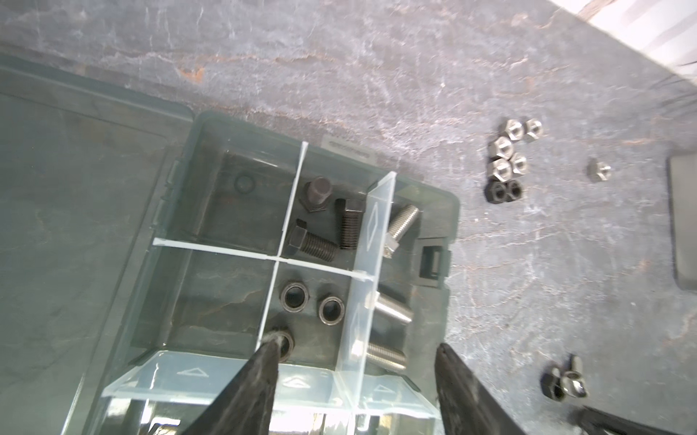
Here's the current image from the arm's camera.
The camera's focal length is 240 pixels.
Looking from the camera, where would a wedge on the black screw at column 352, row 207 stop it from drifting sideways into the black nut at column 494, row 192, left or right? right
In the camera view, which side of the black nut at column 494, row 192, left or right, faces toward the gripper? left
